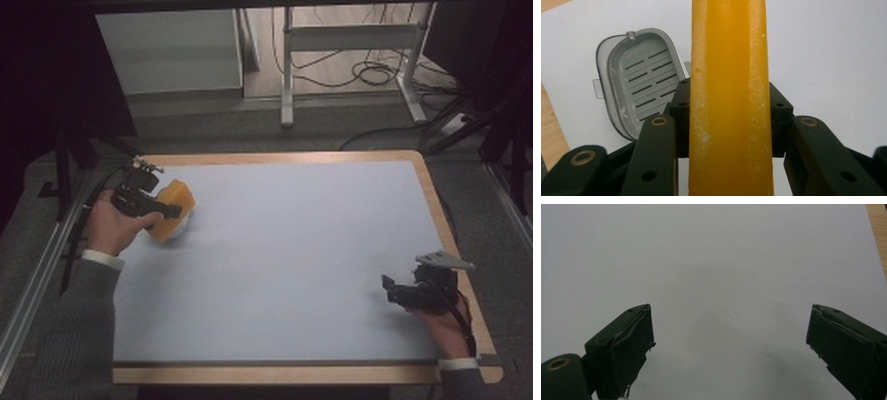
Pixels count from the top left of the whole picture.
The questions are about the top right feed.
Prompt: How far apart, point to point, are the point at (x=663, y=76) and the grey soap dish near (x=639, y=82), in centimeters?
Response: 3.0

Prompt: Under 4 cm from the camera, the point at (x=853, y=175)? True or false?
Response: False

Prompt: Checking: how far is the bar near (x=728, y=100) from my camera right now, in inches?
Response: 2.8

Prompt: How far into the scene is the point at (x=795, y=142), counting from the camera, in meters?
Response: 0.075

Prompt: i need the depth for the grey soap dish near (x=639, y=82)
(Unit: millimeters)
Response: 211

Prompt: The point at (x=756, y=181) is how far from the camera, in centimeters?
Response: 6.7

